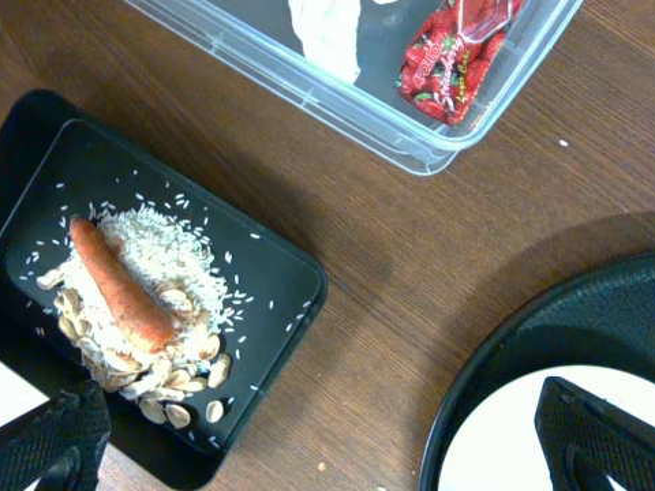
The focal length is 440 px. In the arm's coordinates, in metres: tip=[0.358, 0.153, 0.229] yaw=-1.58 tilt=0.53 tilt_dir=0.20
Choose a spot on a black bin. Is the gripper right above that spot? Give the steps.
Black bin: at (6, 191)
Spot straight below the gripper: (361, 311)
Error right in the image ≈ -0.289 m
Error up in the image ≈ 0.090 m
Image right, in the arm's axes = (cos(yaw), sin(yaw)) = (cos(-1.58), sin(-1.58)) = (-0.009, -1.000)
Image up, in the arm's axes = (-sin(yaw), cos(yaw)) = (1.000, -0.009)
Move = error right × image right + error up × image up = -0.289 × (-0.009, -1.000) + 0.090 × (1.000, -0.009) = (0.093, 0.288) m
New position = tip + move = (0.358, 0.153) + (0.093, 0.288) = (0.451, 0.441) m
Length of the move = √(0.093² + 0.288²) = 0.303 m
Lined up (within 0.02 m)? 0.303 ≥ 0.02, so no
